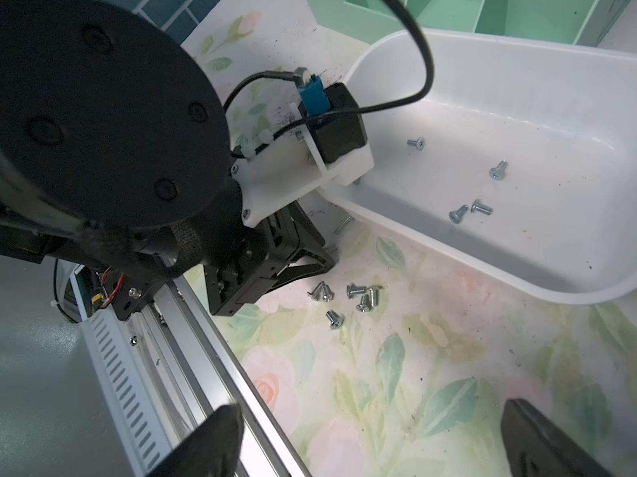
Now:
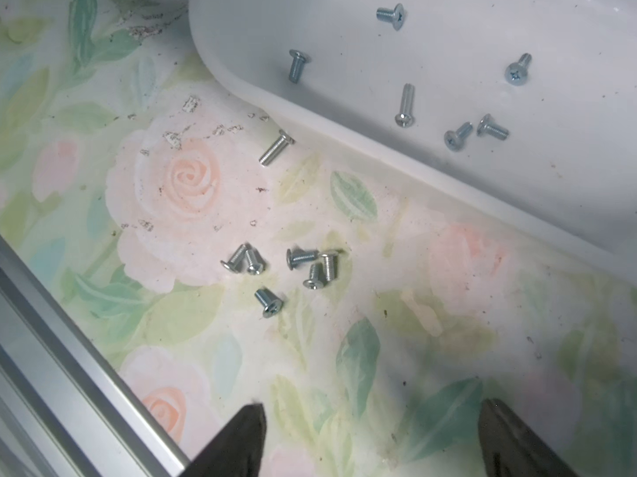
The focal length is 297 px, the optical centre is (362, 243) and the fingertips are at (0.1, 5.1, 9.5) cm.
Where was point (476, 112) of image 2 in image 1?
[470, 198]
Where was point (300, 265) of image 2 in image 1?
[355, 296]
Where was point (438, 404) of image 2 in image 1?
[445, 396]
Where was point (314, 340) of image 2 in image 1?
[362, 346]
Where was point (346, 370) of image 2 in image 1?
[382, 368]
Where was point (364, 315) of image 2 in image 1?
[395, 331]
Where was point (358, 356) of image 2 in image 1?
[390, 358]
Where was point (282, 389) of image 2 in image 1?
[339, 379]
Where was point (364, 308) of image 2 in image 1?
[395, 326]
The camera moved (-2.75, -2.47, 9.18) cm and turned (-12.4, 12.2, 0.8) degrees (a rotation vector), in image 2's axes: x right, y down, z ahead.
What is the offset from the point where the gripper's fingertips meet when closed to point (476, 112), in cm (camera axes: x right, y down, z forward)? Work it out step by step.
In image 1: (470, 198)
Lens distortion: small
With the camera's turn undone = (470, 198) rotated by (12.4, -12.2, -0.8) degrees = (405, 132)
Shift in x = 405 − 476 = -71 px
Pixels from centre = 405 − 362 = 43 px
Depth = (focal length × move right − pixels from centre × move ahead) ÷ shift = (297 × (-2.75) − 43 × 9.18) ÷ (-71) = (-816.75 − 394.74) ÷ (-71) = -1211.49 ÷ (-71) = 17.1 cm
Right of the camera ≈ 6.5 cm
Down from the camera ≈ -7.0 cm
Offset = (right, down, depth) − fingertips = (6.5, -7.0, 17.1) − (0.1, 5.1, 9.5) = (6.4, -12.1, 7.6) cm
Would the fingertips close on that exact spot? no
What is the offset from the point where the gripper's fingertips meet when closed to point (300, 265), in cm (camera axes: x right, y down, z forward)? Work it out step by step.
In image 1: (355, 296)
Lens distortion: small, but non-square pixels can throw off triangulation
Depth ≈ 17.6 cm
Right of the camera = (x − centre x) × depth ÷ focal length = (300 − 362) × 17.6 ÷ 297 = -3.7 cm
Down from the camera = (y − centre y) × depth ÷ focal length = (265 − 243) × 17.6 ÷ 297 = 1.3 cm
Offset = (right, down, depth) − fingertips = (-3.7, 1.3, 17.6) − (0.1, 5.1, 9.5) = (-3.8, -3.8, 8.1) cm
Would the fingertips close on that exact spot? no
